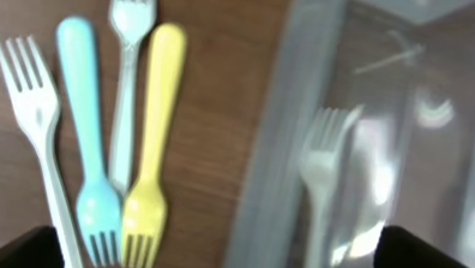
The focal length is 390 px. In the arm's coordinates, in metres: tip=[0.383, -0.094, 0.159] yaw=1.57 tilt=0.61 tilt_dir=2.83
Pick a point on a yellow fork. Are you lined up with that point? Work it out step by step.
Yellow fork: pixel (145, 209)
Where the gripper would land, going straight down: (167, 187)
Offset right in the picture ~ -0.014 m
Offset up in the picture ~ -0.013 m
Picture right, in the arm's axes = (cos(yaw), sin(yaw)) = (cos(1.57), sin(1.57)) = (0.001, 1.000)
Picture up, in the arm's axes = (-sin(yaw), cos(yaw)) = (-1.000, 0.001)
Move = offset right * picture right + offset up * picture up = -0.014 * (0.001, 1.000) + (-0.013) * (-1.000, 0.001) = (0.013, -0.014) m
Target = tip + move = (0.383, -0.094) + (0.013, -0.014) = (0.396, -0.108) m
Distance to move = sqrt(0.013**2 + (-0.014)**2) = 0.019 m
Lined up (within 0.02 m)? 0.019 < 0.02, so yes
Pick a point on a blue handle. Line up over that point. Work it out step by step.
Blue handle: pixel (76, 46)
Where the gripper would land, going straight down: (167, 187)
Offset right in the picture ~ -0.061 m
Offset up in the picture ~ 0.091 m
Picture right, in the arm's axes = (cos(yaw), sin(yaw)) = (cos(1.57), sin(1.57)) = (0.001, 1.000)
Picture up, in the arm's axes = (-sin(yaw), cos(yaw)) = (-1.000, 0.001)
Move = offset right * picture right + offset up * picture up = -0.061 * (0.001, 1.000) + 0.091 * (-1.000, 0.001) = (-0.091, -0.061) m
Target = tip + move = (0.383, -0.094) + (-0.091, -0.061) = (0.292, -0.155) m
Distance to move = sqrt((-0.091)**2 + (-0.061)**2) = 0.110 m
Lined up already (within 0.02 m)? 0.110 >= 0.02, so no
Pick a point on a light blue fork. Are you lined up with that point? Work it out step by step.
Light blue fork: pixel (97, 207)
Where the gripper would land, going straight down: (167, 187)
Offset right in the picture ~ -0.044 m
Offset up in the picture ~ -0.011 m
Picture right, in the arm's axes = (cos(yaw), sin(yaw)) = (cos(1.57), sin(1.57)) = (0.001, 1.000)
Picture up, in the arm's axes = (-sin(yaw), cos(yaw)) = (-1.000, 0.001)
Move = offset right * picture right + offset up * picture up = -0.044 * (0.001, 1.000) + (-0.011) * (-1.000, 0.001) = (0.011, -0.044) m
Target = tip + move = (0.383, -0.094) + (0.011, -0.044) = (0.394, -0.138) m
Distance to move = sqrt(0.011**2 + (-0.044)**2) = 0.045 m
Lined up (within 0.02 m)? 0.045 >= 0.02, so no
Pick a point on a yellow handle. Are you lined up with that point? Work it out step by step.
Yellow handle: pixel (167, 43)
Where the gripper would land, going straight down: (167, 187)
Offset right in the picture ~ -0.003 m
Offset up in the picture ~ 0.095 m
Picture right, in the arm's axes = (cos(yaw), sin(yaw)) = (cos(1.57), sin(1.57)) = (0.001, 1.000)
Picture up, in the arm's axes = (-sin(yaw), cos(yaw)) = (-1.000, 0.001)
Move = offset right * picture right + offset up * picture up = -0.003 * (0.001, 1.000) + 0.095 * (-1.000, 0.001) = (-0.095, -0.003) m
Target = tip + move = (0.383, -0.094) + (-0.095, -0.003) = (0.288, -0.097) m
Distance to move = sqrt((-0.095)**2 + (-0.003)**2) = 0.095 m
Lined up (within 0.02 m)? 0.095 >= 0.02, so no
